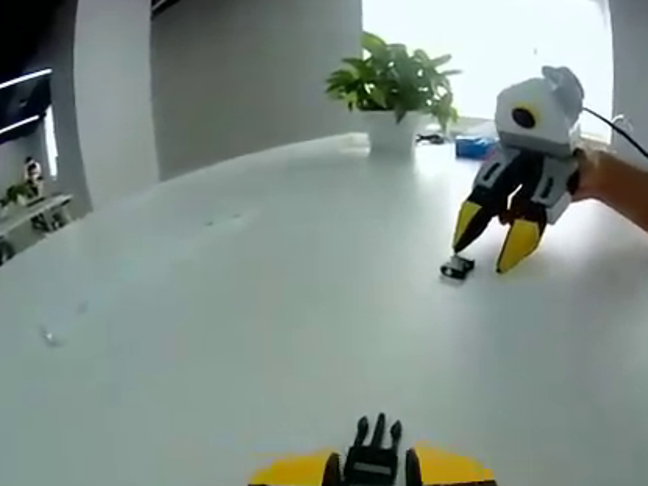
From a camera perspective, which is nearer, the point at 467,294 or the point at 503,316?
the point at 503,316

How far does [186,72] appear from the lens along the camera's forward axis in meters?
2.266

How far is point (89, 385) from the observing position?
15.8cm

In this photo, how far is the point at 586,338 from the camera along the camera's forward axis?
156 mm

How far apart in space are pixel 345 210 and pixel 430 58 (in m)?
0.638

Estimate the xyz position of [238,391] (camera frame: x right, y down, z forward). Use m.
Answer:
(-0.045, 0.073, 0.152)

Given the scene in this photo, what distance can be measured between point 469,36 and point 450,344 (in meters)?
2.323

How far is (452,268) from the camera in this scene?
240 millimetres

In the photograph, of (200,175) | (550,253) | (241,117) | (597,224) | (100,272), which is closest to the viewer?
(550,253)

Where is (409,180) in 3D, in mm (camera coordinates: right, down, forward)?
(147, -112, 563)

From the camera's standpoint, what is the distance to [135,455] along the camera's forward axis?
11.4 cm

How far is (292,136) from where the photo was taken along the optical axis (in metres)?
2.336

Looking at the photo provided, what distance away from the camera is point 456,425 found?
120mm

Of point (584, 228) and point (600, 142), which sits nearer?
point (584, 228)

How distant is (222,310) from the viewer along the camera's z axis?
0.224m

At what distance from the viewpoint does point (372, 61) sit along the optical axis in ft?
2.598

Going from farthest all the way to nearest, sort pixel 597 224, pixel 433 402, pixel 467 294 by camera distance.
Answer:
pixel 597 224, pixel 467 294, pixel 433 402

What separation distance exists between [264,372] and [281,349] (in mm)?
20

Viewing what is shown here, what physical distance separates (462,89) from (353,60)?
1.523 metres

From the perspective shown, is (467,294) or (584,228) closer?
(467,294)

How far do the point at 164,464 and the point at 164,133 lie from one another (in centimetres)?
288.6

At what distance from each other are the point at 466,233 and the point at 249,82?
7.890 ft

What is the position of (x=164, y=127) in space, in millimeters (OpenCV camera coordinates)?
(-1341, -1011, 2457)
